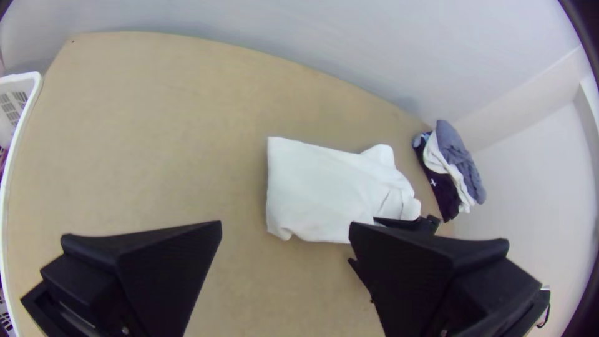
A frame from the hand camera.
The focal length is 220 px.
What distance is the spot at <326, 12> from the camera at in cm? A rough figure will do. ~35 centimeters
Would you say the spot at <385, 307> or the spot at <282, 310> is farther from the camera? the spot at <282, 310>
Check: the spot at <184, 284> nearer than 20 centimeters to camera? yes
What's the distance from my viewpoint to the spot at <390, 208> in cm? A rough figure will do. ~35 centimeters
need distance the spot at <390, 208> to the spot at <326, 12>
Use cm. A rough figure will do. ~41 centimeters
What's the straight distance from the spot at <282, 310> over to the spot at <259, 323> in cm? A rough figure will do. ~4 centimeters
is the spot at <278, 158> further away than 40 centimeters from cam no
